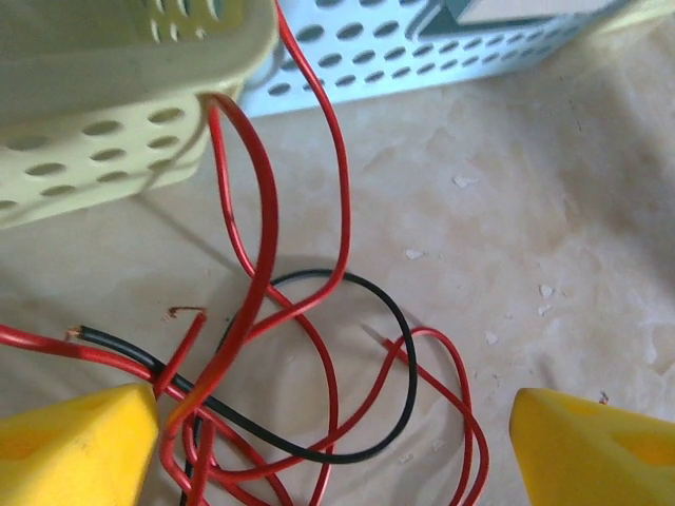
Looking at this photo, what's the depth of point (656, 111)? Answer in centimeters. I'd estimate 30.5 centimeters.
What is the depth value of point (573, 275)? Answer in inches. It's about 8.9 inches away.
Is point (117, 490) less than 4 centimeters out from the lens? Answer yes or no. No.
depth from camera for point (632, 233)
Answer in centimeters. That's 25.7 centimeters.
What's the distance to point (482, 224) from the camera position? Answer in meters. 0.209 meters or so.
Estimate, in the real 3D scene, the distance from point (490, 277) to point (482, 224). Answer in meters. roughly 0.028 meters
